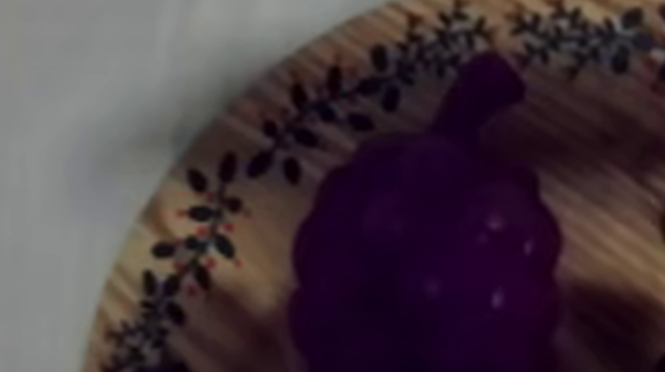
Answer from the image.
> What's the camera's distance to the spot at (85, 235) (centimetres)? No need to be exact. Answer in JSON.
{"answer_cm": 24}
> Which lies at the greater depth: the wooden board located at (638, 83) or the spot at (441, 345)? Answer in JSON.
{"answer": "wooden board located at (638, 83)"}
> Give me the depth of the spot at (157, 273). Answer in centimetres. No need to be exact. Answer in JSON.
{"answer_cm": 22}
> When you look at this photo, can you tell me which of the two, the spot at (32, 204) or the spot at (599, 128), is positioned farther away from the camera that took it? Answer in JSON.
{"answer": "spot at (32, 204)"}
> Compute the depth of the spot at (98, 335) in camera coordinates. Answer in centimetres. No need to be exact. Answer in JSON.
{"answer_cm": 22}
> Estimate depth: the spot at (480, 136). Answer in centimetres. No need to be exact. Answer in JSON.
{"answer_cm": 19}
